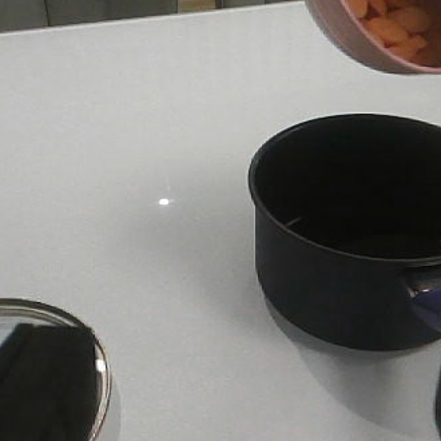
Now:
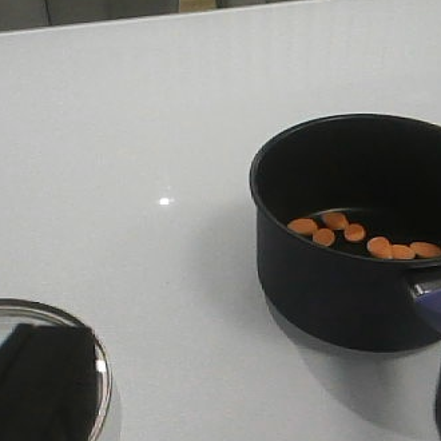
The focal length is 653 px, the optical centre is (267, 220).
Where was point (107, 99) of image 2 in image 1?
[107, 99]
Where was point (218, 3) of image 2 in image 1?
[217, 3]
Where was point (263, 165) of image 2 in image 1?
[262, 164]
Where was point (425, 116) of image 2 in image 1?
[424, 116]
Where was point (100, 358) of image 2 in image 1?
[100, 358]
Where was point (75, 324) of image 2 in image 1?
[75, 323]
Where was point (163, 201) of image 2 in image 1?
[163, 201]
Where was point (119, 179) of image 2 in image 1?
[119, 179]
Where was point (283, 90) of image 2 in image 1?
[283, 90]
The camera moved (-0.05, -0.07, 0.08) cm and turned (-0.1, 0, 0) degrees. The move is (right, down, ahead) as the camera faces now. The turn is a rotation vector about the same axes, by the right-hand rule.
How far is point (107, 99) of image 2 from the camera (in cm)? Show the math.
In image 1: (107, 99)
Lens distortion: small
Without the rotation = (107, 99) rotated by (0.1, 0, 0) degrees = (107, 98)
Shift in y = 98 - 99 = -1 px, too small to triangulate
Depth by eye: about 68.3 cm
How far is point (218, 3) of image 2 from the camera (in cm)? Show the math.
In image 1: (217, 3)
Lens distortion: small
Without the rotation = (217, 3) rotated by (0.1, 0, 0) degrees = (217, 2)
Shift in x = 217 - 218 = -1 px, too small to triangulate
Depth by eye: about 122.4 cm
